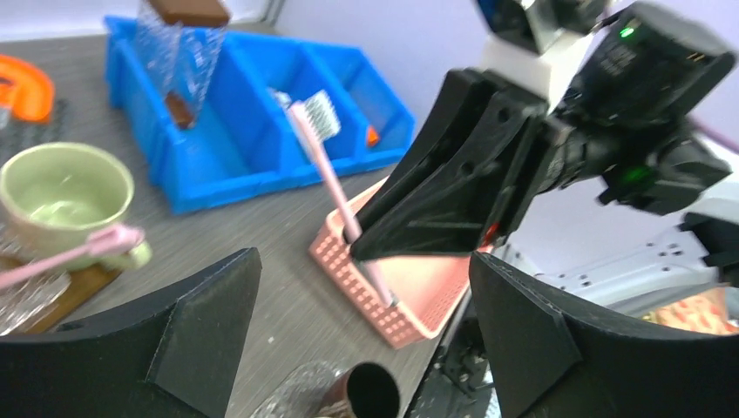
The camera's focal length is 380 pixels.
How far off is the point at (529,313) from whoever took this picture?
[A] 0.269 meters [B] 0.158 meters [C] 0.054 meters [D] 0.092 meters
D
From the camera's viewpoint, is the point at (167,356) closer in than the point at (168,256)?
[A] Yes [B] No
A
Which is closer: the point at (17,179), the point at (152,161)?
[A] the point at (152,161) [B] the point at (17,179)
B
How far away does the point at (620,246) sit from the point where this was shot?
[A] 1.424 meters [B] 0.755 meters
B
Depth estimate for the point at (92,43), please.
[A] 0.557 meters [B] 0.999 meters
A
